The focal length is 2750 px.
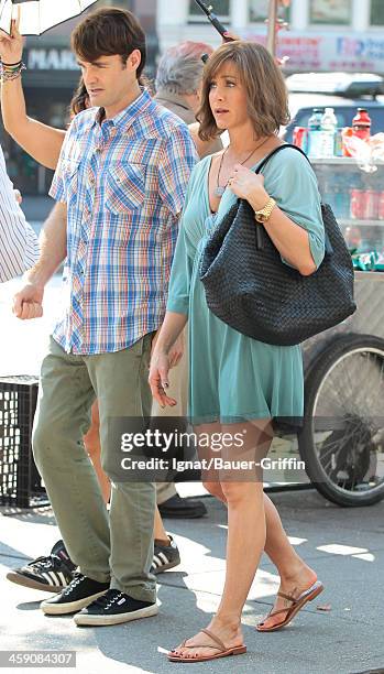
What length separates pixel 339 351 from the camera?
1280 cm

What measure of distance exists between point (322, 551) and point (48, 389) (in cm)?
239

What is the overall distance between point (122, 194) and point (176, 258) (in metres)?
0.50

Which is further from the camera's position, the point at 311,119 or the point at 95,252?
the point at 311,119

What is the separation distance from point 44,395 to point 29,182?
66704 mm

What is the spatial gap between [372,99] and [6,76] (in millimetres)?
17755

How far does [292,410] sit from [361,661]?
804 mm

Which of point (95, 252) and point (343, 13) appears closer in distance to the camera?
point (95, 252)

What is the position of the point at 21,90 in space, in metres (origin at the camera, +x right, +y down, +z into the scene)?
(-0.63, -0.91, 10.20)

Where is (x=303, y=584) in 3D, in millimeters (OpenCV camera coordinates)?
(368, 818, 9095)

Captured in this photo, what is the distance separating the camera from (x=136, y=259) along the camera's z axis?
930 cm

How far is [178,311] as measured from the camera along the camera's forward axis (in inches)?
345

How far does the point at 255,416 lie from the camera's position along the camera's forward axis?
8361 mm

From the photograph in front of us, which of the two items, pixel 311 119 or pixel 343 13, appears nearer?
pixel 311 119

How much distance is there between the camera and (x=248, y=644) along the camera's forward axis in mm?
8790

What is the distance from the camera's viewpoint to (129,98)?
371 inches

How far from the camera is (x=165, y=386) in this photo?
8724 mm

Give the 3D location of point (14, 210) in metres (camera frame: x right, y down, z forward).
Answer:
(-0.52, -0.37, 8.05)

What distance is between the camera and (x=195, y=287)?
8550 millimetres

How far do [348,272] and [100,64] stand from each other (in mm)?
1342

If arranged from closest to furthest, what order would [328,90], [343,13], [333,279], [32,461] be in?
[333,279], [32,461], [328,90], [343,13]

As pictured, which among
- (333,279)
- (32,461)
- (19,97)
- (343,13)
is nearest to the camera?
(333,279)

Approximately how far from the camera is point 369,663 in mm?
8441
